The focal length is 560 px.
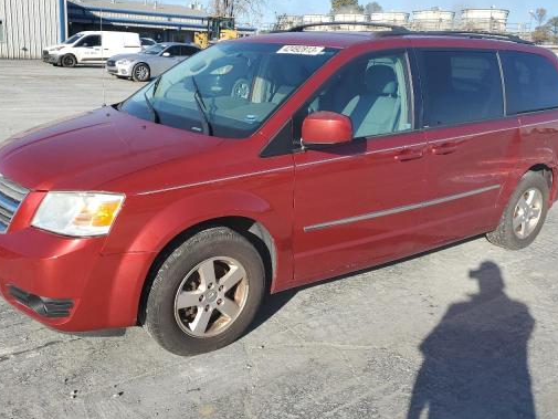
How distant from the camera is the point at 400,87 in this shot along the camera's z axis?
13.2 ft

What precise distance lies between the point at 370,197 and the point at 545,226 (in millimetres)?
3373

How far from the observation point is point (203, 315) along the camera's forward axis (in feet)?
10.6

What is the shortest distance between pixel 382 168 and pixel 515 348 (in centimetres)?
143

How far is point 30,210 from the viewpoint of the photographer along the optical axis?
2.87 metres

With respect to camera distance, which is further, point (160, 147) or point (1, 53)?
point (1, 53)

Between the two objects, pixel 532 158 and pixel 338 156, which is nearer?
pixel 338 156

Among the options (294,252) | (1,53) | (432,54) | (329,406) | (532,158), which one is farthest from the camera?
(1,53)

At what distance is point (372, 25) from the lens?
479 centimetres

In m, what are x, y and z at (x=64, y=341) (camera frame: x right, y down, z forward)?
(-1.30, 0.80, 3.39)

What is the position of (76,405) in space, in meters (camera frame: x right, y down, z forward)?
(-1.03, 0.99, 2.85)

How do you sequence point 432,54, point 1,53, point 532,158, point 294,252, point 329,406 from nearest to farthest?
1. point 329,406
2. point 294,252
3. point 432,54
4. point 532,158
5. point 1,53

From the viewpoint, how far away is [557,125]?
525cm

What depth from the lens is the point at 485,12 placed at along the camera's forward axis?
30.1 metres

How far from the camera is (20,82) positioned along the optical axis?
62.4 feet

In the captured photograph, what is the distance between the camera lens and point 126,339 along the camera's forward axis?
344 cm

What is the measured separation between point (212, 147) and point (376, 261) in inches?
62.0

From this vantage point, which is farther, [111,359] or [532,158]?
[532,158]

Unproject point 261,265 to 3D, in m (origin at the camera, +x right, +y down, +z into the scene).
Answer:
(-0.11, 0.34, 3.38)

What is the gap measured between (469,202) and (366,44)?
5.25ft

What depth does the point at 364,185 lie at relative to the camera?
12.2 ft

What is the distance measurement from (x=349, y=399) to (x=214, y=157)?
4.93 feet

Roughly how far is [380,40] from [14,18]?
117 ft
